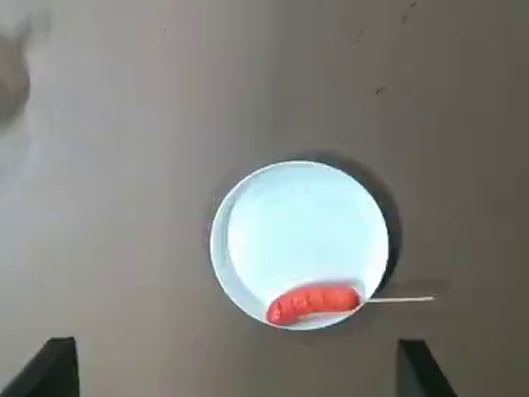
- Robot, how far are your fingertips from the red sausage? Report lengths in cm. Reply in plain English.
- The fingertips are 41.5 cm from the red sausage.
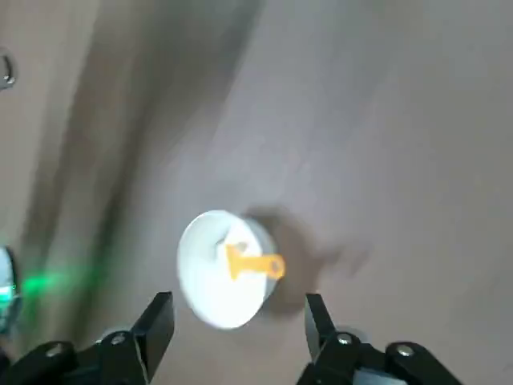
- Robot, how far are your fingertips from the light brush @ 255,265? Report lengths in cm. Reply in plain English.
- The fingertips are 14.2 cm from the light brush @ 255,265.
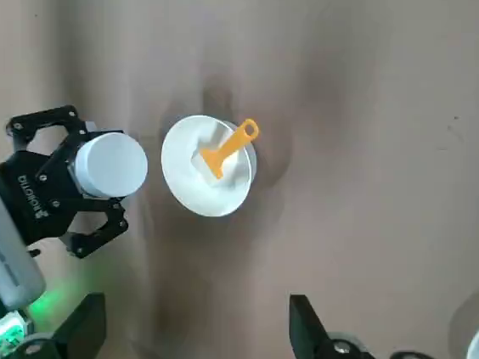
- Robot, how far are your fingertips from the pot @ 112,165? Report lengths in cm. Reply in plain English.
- The fingertips are 15.3 cm from the pot.
